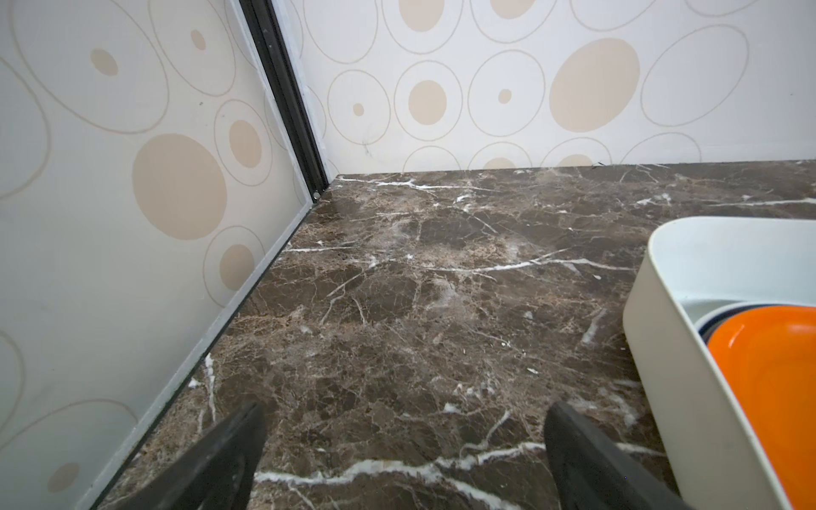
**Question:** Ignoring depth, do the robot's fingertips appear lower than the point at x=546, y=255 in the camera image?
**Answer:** yes

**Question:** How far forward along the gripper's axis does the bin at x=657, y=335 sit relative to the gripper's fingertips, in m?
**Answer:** 0.068 metres

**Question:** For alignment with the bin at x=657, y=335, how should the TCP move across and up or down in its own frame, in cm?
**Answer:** right 15.1 centimetres / down 2.8 centimetres

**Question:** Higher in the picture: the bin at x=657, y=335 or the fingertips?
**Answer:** the bin at x=657, y=335

